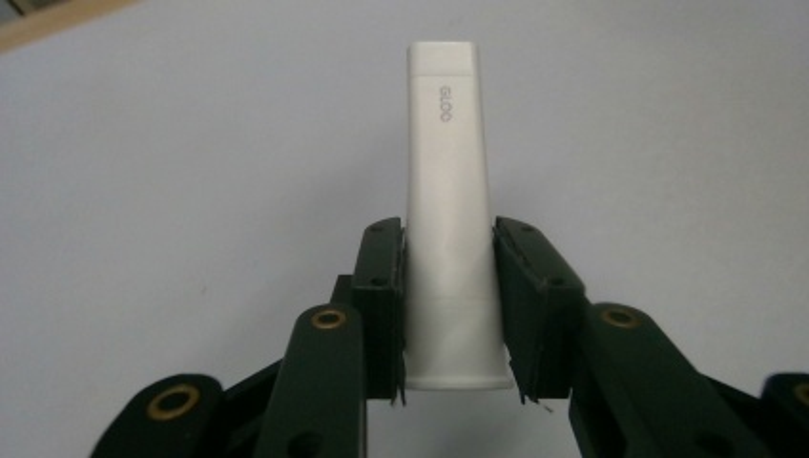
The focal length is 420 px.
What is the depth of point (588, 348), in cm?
6.7
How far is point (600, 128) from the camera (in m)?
0.181
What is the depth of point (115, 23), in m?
0.251
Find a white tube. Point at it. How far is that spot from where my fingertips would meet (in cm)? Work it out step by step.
Where the fingertips would meet: pixel (440, 256), depth ≈ 11.4 cm
White tube: pixel (453, 333), depth ≈ 8.3 cm
Forward = object depth - fingertip depth = 8.3 - 11.4 = -3.1 cm
Right of the fingertips ≈ 0.0 cm
Down from the fingertips ≈ 1.3 cm
Total distance = √(forward² + right² + down²) = √((-3.1)² + 0.0² + 1.3²) = 3.4 cm
